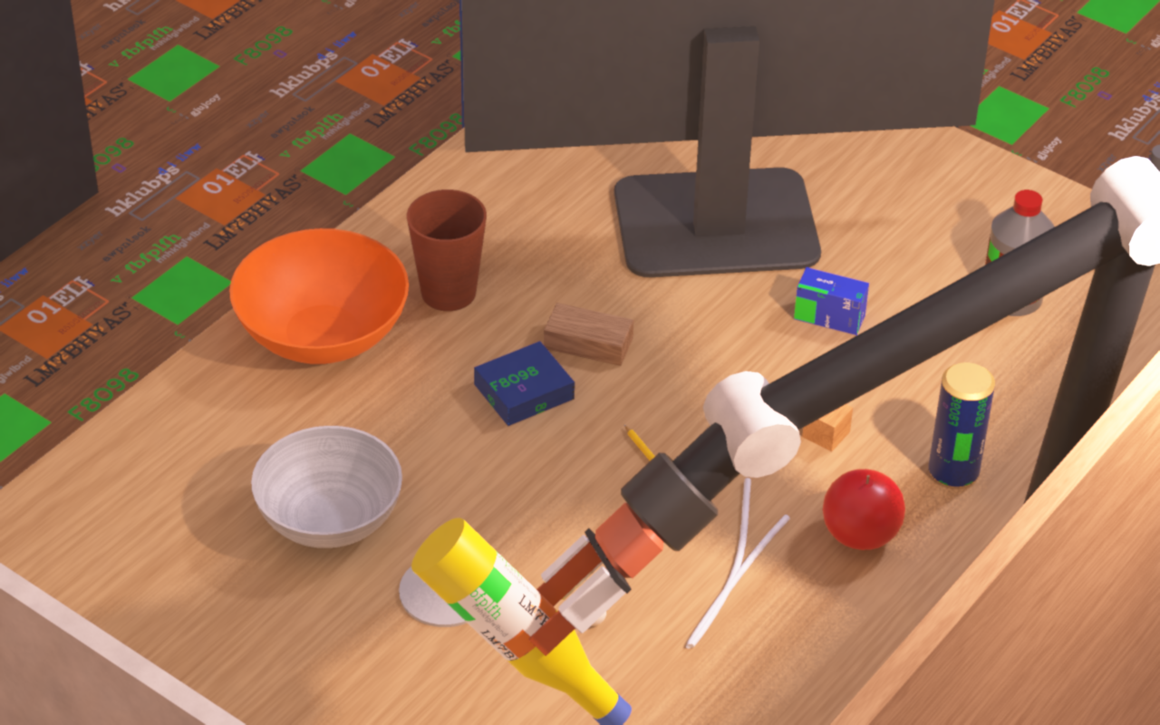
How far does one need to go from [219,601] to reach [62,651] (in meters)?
0.34

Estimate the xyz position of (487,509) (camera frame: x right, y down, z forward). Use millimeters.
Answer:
(-94, 149, 2656)

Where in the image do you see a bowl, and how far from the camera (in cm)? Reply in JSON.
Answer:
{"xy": [319, 294], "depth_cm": 287.3}

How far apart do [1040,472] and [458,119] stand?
6.855ft

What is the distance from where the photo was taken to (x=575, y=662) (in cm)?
222.2

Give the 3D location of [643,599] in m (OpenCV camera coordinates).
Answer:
(0.063, 0.232, 2.573)

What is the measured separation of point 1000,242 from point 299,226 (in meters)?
1.54

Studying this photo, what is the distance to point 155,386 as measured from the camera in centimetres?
277.7

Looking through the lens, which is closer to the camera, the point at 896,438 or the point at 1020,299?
the point at 1020,299

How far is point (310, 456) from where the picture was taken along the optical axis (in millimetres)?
2667

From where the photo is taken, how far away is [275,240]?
2849 mm

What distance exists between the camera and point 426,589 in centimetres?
257.3

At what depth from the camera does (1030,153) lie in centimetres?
423.4

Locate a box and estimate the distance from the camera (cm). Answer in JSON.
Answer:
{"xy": [831, 301], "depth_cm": 282.9}

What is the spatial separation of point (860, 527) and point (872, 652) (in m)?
0.13

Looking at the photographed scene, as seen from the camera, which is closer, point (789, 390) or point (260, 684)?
point (789, 390)

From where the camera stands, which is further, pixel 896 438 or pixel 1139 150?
pixel 1139 150

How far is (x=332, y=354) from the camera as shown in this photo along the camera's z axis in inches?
107.96

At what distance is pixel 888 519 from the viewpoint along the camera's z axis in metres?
2.58
